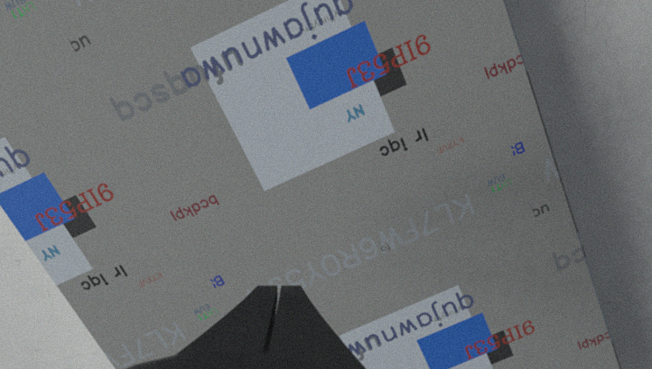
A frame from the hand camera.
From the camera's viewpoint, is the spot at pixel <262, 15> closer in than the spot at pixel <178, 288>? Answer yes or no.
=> yes
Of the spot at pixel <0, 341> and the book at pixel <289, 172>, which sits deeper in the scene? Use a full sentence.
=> From the camera's viewpoint, the farther of the spot at pixel <0, 341> and the book at pixel <289, 172> is the spot at pixel <0, 341>.
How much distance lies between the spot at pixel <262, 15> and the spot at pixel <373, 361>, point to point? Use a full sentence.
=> The spot at pixel <262, 15> and the spot at pixel <373, 361> sit about 11.8 centimetres from each other.
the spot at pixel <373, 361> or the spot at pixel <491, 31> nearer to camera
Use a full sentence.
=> In the depth comparison of the spot at pixel <373, 361> and the spot at pixel <491, 31>, the closer one is the spot at pixel <491, 31>.
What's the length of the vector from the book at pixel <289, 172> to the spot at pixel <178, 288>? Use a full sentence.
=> The direct distance between the book at pixel <289, 172> and the spot at pixel <178, 288> works out to 5.3 centimetres.
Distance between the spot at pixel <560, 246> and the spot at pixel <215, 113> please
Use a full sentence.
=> The real-world distance between the spot at pixel <560, 246> and the spot at pixel <215, 113> is approximately 11.8 centimetres.
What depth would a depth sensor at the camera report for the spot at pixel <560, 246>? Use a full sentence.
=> The estimated depth of the spot at pixel <560, 246> from the camera is 16.7 centimetres.
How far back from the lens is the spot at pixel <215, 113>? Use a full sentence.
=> The estimated depth of the spot at pixel <215, 113> from the camera is 14.8 centimetres.
